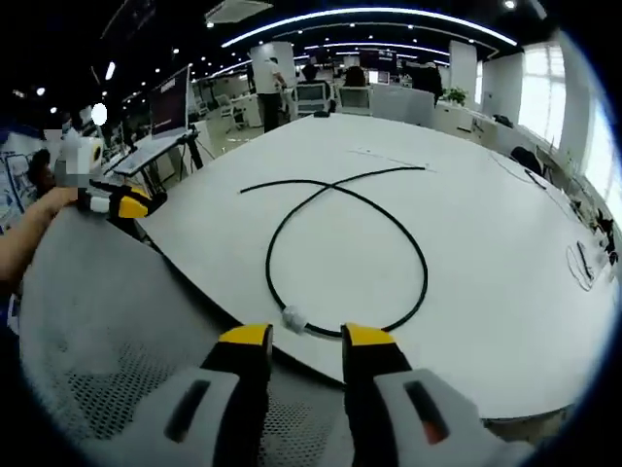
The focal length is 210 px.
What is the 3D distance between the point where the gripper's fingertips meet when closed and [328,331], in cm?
10.5

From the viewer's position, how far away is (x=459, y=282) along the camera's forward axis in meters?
0.234

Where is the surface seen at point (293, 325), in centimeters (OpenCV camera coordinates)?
(-2.2, 10.6, 22.7)

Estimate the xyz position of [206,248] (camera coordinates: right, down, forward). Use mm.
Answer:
(-186, 22, 329)

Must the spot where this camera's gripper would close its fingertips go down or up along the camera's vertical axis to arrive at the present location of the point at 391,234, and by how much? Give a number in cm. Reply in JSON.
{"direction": "up", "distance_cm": 6.4}

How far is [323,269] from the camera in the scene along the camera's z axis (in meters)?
0.280

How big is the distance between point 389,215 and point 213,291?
309 mm

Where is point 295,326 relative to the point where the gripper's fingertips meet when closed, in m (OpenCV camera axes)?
(-0.023, 0.045, 0.101)

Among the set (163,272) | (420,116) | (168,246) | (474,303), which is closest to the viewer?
(474,303)

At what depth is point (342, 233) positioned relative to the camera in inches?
12.71

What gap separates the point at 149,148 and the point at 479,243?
905 millimetres

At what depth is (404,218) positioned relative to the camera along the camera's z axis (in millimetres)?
333

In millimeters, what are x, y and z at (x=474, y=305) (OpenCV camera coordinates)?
(225, 95, 206)

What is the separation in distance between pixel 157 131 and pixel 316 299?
783 mm

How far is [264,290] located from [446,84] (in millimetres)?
3366

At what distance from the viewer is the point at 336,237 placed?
318 millimetres

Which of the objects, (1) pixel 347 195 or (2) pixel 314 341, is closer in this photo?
(2) pixel 314 341

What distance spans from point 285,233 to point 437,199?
0.310 meters

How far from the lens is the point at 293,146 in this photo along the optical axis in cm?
59.2

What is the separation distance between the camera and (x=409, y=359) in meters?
0.181

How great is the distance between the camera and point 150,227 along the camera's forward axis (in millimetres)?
400

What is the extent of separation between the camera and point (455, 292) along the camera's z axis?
0.226 m

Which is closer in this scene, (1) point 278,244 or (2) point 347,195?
(1) point 278,244

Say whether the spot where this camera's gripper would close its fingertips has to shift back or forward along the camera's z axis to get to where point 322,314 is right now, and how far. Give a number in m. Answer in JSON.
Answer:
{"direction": "forward", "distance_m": 0.109}

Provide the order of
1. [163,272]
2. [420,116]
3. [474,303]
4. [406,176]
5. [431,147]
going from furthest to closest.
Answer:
[420,116], [431,147], [406,176], [163,272], [474,303]

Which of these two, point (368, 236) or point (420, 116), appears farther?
point (420, 116)

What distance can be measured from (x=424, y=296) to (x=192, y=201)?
0.516m
